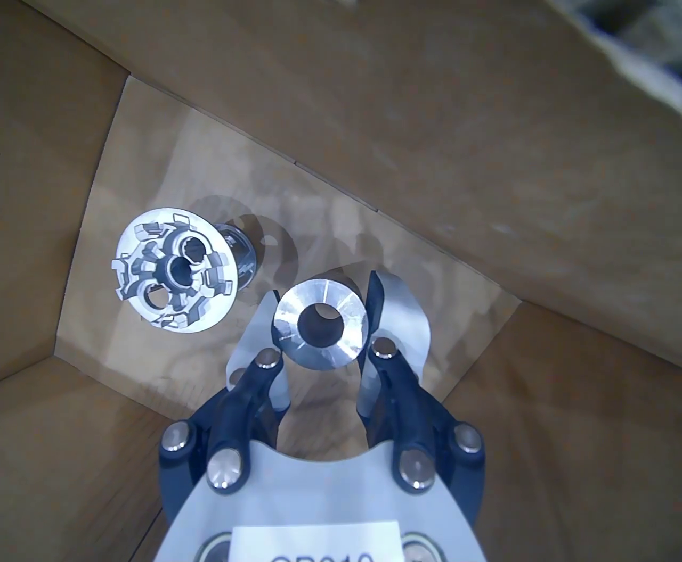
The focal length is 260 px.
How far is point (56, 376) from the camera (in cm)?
19.0
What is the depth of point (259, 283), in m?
0.179
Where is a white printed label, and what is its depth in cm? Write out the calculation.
Location: (375, 541)
Endpoints: (231, 541), (400, 541)
Apparent span = 400 - 231 = 169 px
Physical span ~ 3.4 cm
Depth = focal length * physical span / apparent span = 260 * 3.4 / 169 = 5.2 cm
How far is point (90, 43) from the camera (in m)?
0.115
